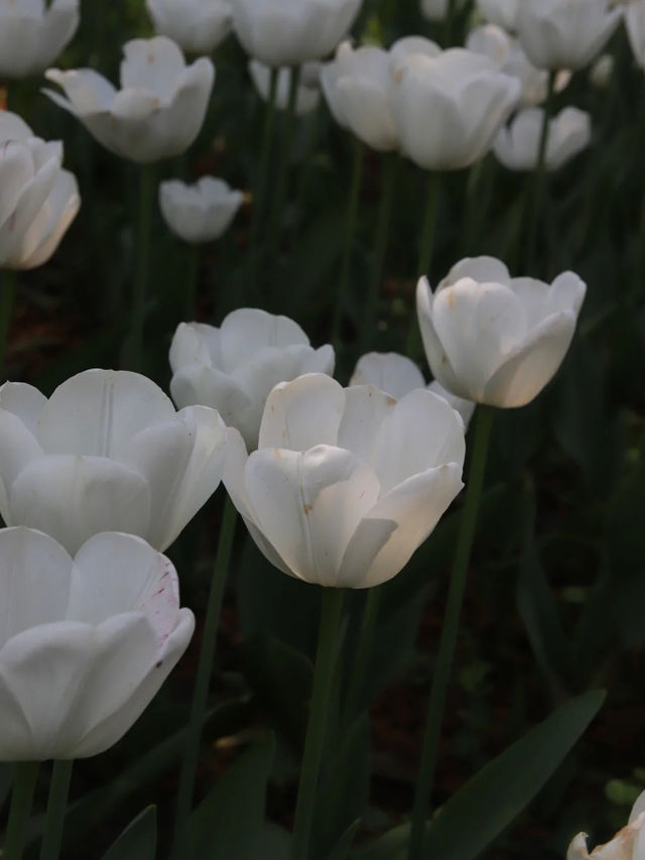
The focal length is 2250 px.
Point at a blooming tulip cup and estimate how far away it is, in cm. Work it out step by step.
Location: (345, 479)
Edges: (238, 509), (464, 443)
Apparent size = √((464 - 238)² + (509 - 443)²) = 235 px
True size ≈ 7.4 cm
Depth = focal length · true size / apparent size = 2250 · 7.4 / 235 = 70.9 cm
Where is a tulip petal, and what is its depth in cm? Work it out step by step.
Location: (140, 692)
Edges: (80, 757), (194, 616)
Apparent size = √((194 - 80)² + (757 - 616)²) = 181 px
True size ≈ 5.0 cm
Depth = focal length · true size / apparent size = 2250 · 5.0 / 181 = 62.2 cm
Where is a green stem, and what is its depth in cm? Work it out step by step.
Location: (262, 171)
Edges: (252, 282), (274, 69)
Apparent size = √((274 - 252)² + (282 - 69)²) = 214 px
True size ≈ 13.4 cm
Depth = focal length · true size / apparent size = 2250 · 13.4 / 214 = 140.9 cm
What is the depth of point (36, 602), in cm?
63.6
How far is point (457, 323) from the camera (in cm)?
84.5
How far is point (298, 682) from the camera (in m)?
0.99
